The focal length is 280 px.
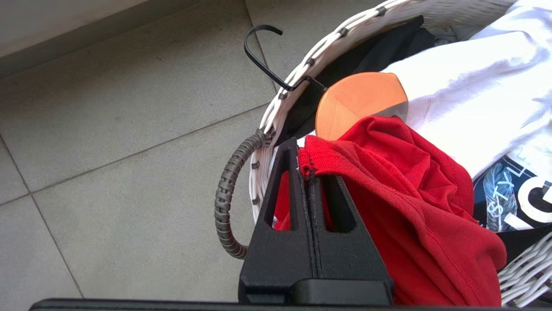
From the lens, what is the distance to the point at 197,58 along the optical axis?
610 mm

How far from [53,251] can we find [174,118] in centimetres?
43.5

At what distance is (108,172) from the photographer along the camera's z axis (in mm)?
636

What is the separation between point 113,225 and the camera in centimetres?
66.2

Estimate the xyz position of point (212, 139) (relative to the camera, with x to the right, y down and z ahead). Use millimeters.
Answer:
(-149, -41, 645)

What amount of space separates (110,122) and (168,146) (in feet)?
0.44

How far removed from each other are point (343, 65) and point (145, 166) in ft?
1.67

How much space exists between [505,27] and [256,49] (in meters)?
0.46

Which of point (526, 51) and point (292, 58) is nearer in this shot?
point (526, 51)

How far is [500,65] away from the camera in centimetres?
25.8

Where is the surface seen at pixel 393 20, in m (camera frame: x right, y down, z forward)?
(0.118, -0.140, 0.284)

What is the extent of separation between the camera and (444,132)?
0.28m

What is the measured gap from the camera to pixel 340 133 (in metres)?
0.28

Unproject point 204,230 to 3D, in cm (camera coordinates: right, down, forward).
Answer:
(-17.5, 17.5, 67.7)

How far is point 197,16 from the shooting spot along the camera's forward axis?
0.59m

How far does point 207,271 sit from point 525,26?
28.04 inches

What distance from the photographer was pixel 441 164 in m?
0.27

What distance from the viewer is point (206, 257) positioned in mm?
689

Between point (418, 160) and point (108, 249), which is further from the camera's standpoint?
point (108, 249)

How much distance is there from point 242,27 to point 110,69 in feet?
0.98

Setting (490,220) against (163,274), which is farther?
(163,274)
